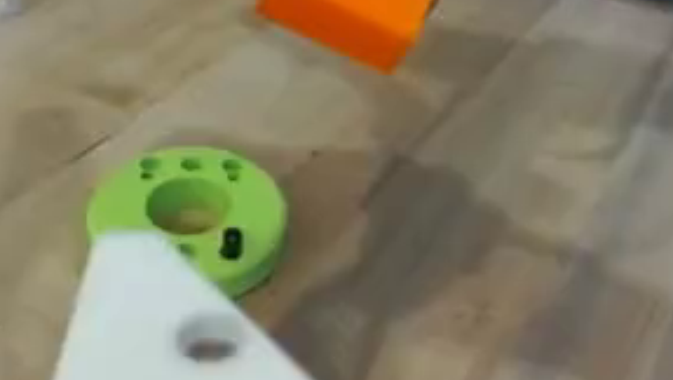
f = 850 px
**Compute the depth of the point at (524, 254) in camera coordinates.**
About 40.7 cm.

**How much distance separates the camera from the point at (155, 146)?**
About 44.1 cm.

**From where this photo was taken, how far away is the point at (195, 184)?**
About 40.0 cm.

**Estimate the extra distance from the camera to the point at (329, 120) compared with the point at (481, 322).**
About 9.8 cm.

